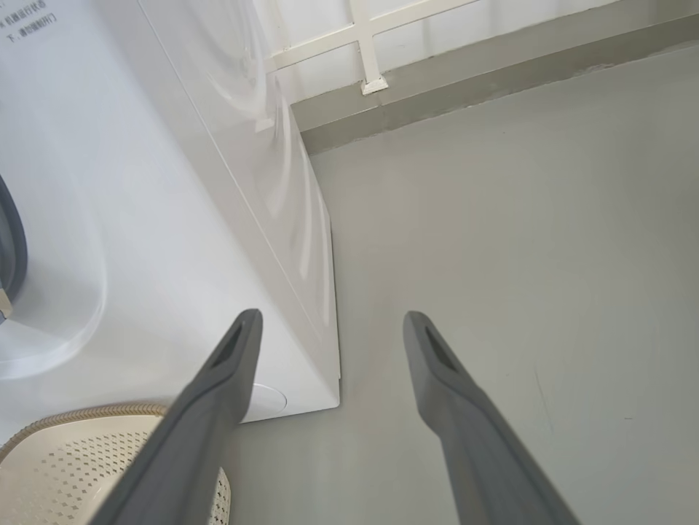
Along the viewing direction, how far away is the point at (601, 408) in mm? Just the number.
382
What's the camera's distance to the point at (367, 313) in mm? Just the number.
543
Using depth, how far is the point at (40, 204) from the point at (601, 408) in mm? Just the number.
531
The point at (40, 204) is how far from the camera in mm? Just the number.
225
If I'm looking through this camera, how far away is the point at (293, 261) in mm? Just the number.
368
Compute the depth of the point at (496, 281) in camera coordinates. Report lengths in mm. Just the number.
523
The point at (539, 337) — depth in mm? Just the number.
451
